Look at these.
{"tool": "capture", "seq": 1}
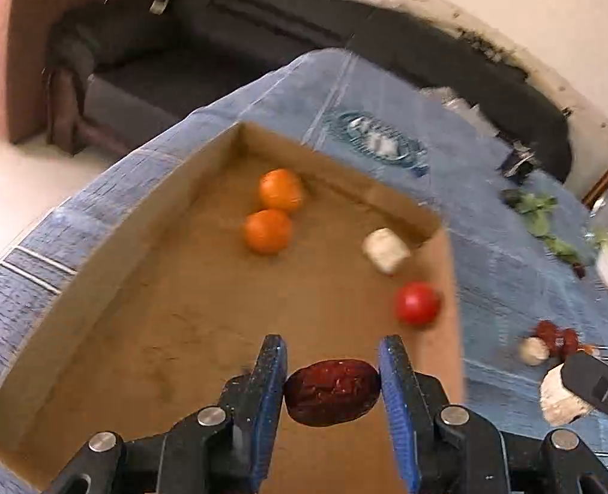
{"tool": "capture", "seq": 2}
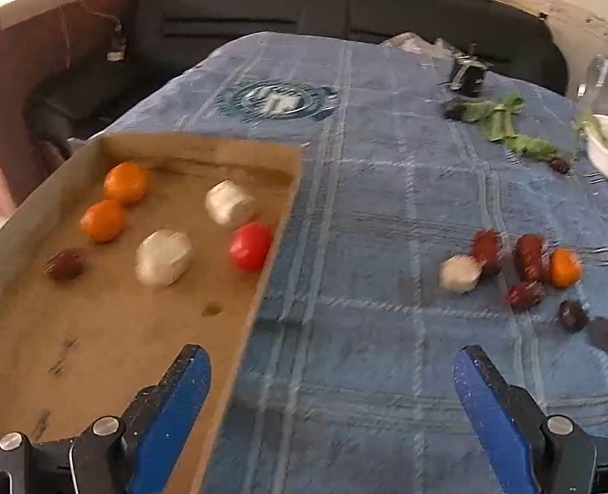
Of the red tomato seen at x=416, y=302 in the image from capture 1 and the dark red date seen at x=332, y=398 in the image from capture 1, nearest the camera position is the dark red date.
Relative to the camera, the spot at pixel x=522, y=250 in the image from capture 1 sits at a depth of 0.43 m.
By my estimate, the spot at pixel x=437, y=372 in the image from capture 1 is 0.21 m from the camera.
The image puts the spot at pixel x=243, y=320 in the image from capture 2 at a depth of 0.21 m.
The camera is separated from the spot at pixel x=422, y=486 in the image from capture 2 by 0.15 m.
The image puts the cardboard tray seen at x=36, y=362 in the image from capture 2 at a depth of 0.18 m.
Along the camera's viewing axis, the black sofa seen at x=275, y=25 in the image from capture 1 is 1.28 m out.
